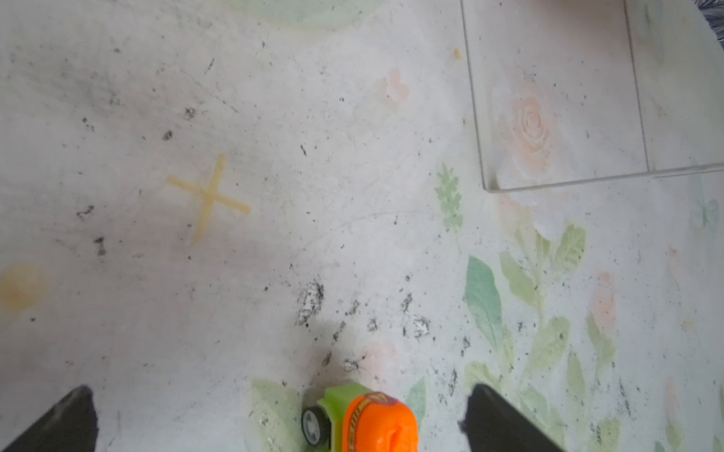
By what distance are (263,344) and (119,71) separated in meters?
0.105

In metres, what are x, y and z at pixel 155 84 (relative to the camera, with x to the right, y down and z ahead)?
(-0.072, -0.046, 0.118)

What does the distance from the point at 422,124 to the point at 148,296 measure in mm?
159

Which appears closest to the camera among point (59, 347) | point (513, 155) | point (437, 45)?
point (59, 347)

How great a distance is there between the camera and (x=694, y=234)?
1.725 feet

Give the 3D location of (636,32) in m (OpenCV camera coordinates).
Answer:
(0.281, -0.192, 0.452)

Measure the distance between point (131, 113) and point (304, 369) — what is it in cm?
11.3

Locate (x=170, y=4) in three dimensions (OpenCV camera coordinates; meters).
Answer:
(-0.069, -0.076, 0.122)

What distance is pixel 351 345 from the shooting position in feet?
0.571

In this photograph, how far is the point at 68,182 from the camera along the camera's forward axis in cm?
10.0

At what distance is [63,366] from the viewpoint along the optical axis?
0.099m

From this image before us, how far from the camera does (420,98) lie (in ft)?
0.698

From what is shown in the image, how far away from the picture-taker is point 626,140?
41.0 centimetres

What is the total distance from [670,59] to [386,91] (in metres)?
0.490

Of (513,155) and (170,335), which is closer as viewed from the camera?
(170,335)

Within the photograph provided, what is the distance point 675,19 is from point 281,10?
0.601 meters

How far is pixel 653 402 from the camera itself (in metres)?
0.406

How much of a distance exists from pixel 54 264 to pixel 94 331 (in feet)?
0.075

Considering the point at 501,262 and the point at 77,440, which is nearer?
the point at 77,440

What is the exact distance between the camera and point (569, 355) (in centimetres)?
30.7

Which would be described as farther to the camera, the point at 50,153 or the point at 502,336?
the point at 502,336

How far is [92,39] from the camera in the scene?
10.4 cm

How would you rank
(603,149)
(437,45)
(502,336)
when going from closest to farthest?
(437,45), (502,336), (603,149)
